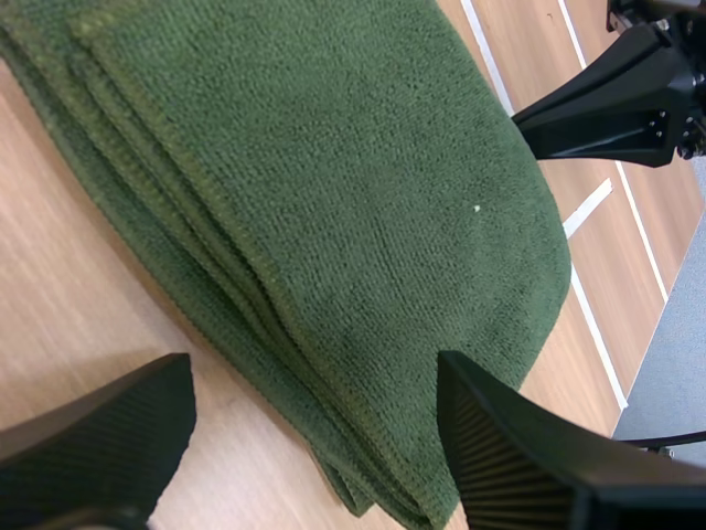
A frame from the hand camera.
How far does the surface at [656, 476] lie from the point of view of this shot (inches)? 2.1 in.
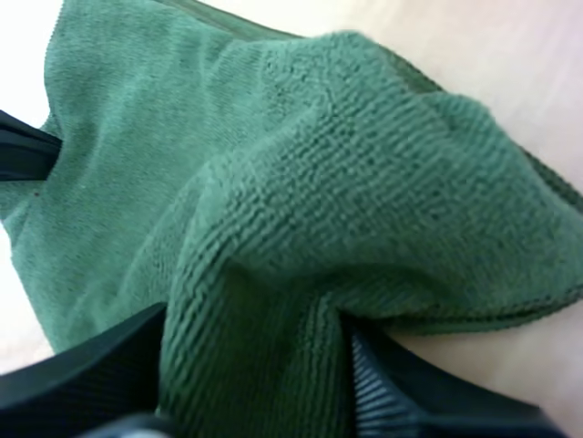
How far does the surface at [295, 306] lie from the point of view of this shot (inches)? 4.2 in.
